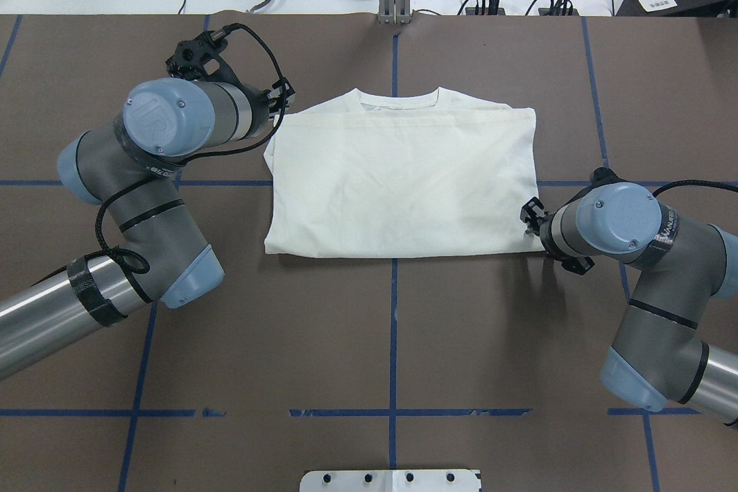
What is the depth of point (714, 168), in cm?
92.6
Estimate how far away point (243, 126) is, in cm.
61.0
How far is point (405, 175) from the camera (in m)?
0.89
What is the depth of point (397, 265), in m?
0.85
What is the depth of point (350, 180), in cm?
88.5
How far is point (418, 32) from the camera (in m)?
1.03
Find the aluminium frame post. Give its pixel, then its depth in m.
(394, 7), 0.993 m
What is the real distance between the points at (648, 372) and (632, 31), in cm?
80.1
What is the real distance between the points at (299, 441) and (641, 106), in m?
0.89
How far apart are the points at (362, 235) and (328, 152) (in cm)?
18.8
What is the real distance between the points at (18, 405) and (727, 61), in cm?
144.6
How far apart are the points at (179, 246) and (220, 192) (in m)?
0.37
